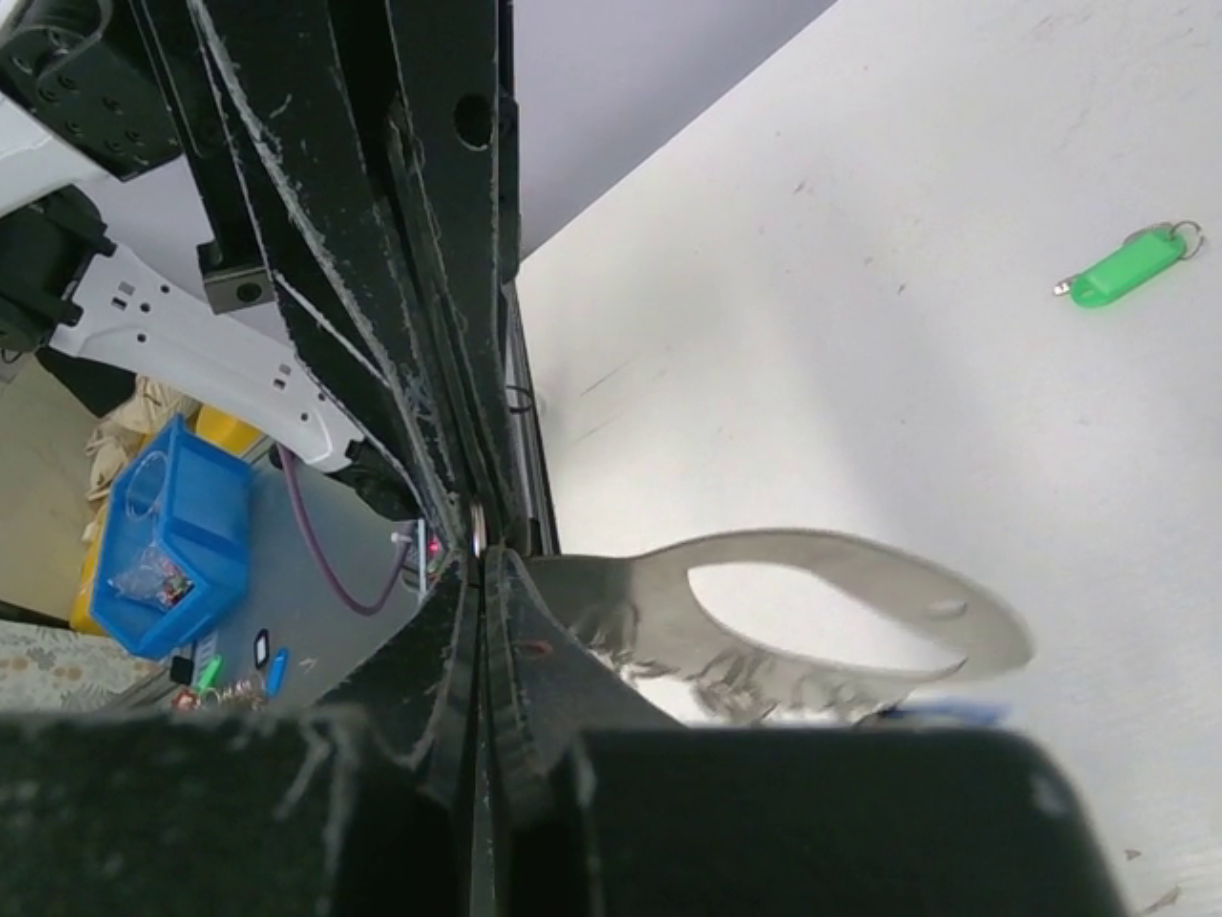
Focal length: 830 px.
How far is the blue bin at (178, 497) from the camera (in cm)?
95.5
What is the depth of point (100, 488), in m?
2.81
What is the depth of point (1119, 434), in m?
0.37
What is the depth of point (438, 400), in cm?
15.0
